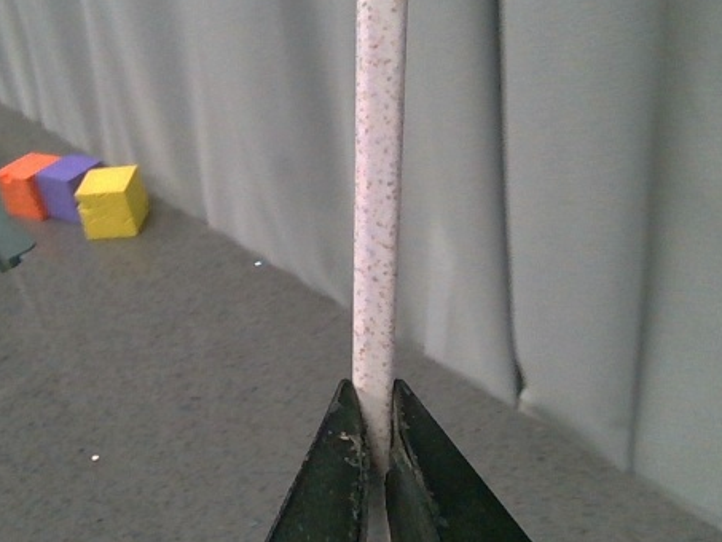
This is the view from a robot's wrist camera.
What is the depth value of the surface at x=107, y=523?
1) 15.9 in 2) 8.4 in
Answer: 1
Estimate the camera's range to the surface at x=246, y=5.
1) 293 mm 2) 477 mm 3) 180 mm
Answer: 2
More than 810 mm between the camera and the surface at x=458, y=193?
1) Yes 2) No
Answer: 2
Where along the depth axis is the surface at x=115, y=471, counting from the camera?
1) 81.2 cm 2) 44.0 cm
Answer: 2
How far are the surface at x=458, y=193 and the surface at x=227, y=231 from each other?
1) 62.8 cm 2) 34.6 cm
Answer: 2
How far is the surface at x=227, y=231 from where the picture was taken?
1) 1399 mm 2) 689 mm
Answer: 2
